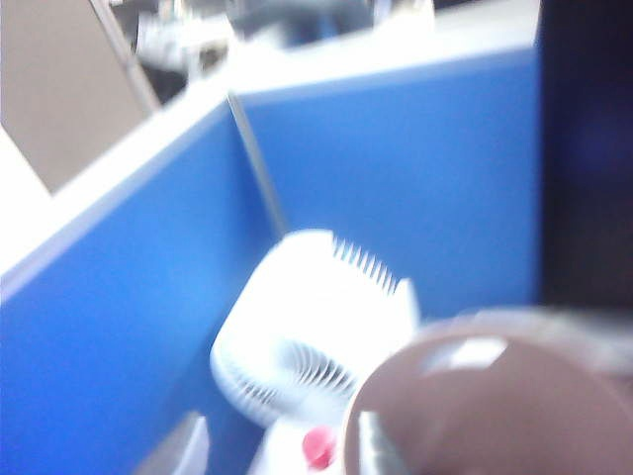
the surface at 223,135 camera depth: 60.1 cm
the surface at 82,57 or the white fan at 316,328 in front: the white fan at 316,328
range to the surface at 286,30: 78.7 cm
camera depth of the surface at 383,324: 50.4 cm
the white fan at 316,328 / the surface at 82,57 distance: 158.6 cm
the surface at 487,447 camera range: 43.6 cm
distance from camera to the surface at 323,337: 45.6 cm
